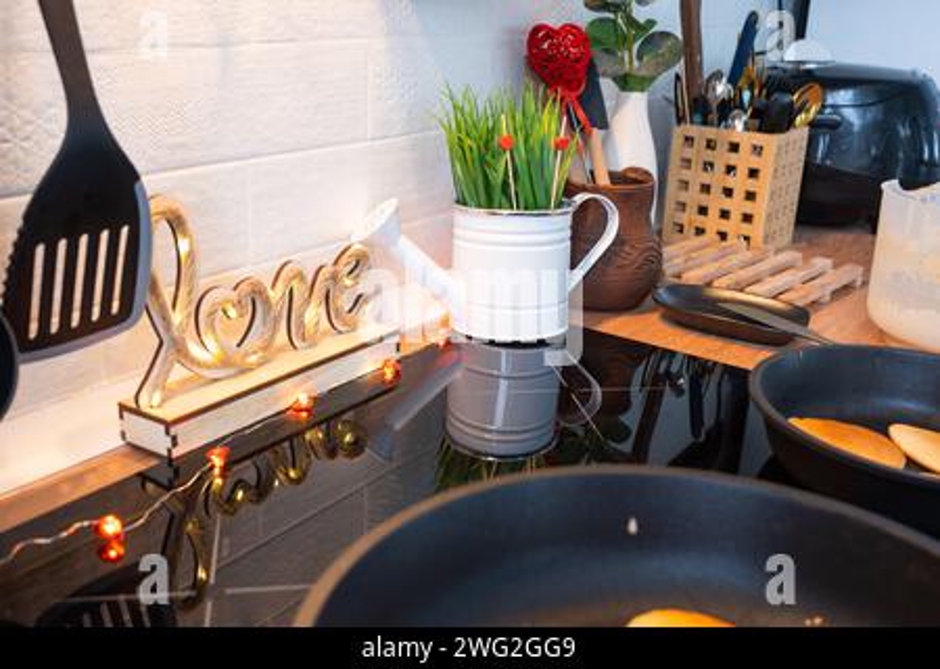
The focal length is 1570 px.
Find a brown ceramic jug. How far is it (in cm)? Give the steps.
Pixel: (627, 247)
Endpoints: (619, 310), (623, 170)
Apparent size = sqrt((623 - 619)**2 + (310 - 170)**2) = 140 px
Real size ~ 14.3 cm
Depth = focal length * real size / apparent size = 1570 * 14.3 / 140 = 160.4 cm
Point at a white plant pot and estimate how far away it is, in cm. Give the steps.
Pixel: (519, 270)
Endpoints: (454, 318), (611, 203)
Apparent size = sqrt((611 - 454)**2 + (318 - 203)**2) = 195 px
Real size ~ 18.4 cm
Depth = focal length * real size / apparent size = 1570 * 18.4 / 195 = 148.1 cm
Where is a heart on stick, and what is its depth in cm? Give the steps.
Pixel: (562, 61)
Endpoints: (544, 24), (588, 128)
Apparent size = sqrt((588 - 544)**2 + (128 - 24)**2) = 113 px
Real size ~ 11.5 cm
Depth = focal length * real size / apparent size = 1570 * 11.5 / 113 = 159.8 cm
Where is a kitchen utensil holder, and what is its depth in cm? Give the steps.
Pixel: (734, 185)
Endpoints: (667, 193), (801, 180)
Apparent size = sqrt((801 - 667)**2 + (193 - 180)**2) = 135 px
Real size ~ 15.8 cm
Depth = focal length * real size / apparent size = 1570 * 15.8 / 135 = 183.7 cm
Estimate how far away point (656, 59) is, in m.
1.71
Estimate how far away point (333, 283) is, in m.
1.39
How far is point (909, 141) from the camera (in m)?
1.94
